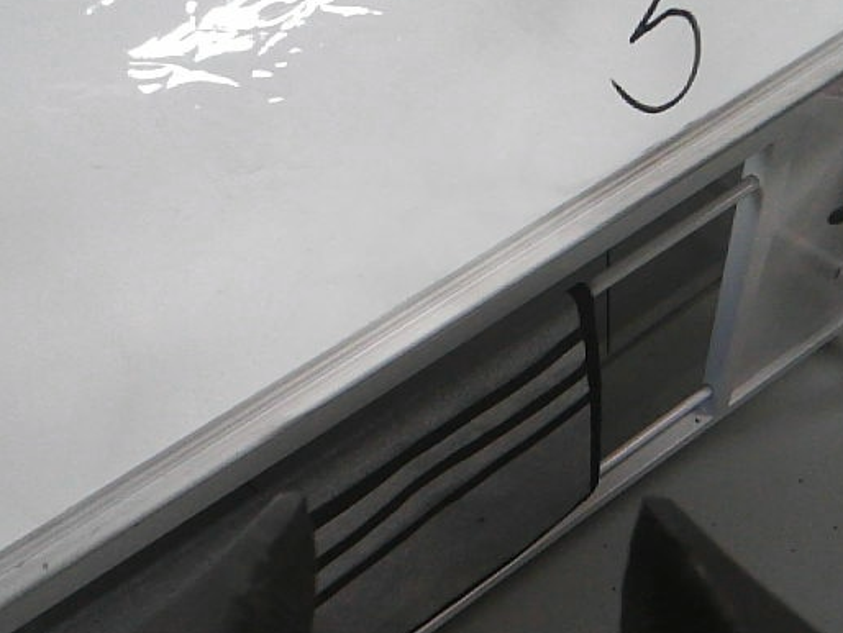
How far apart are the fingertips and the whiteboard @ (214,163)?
Distance is 22.5 centimeters.

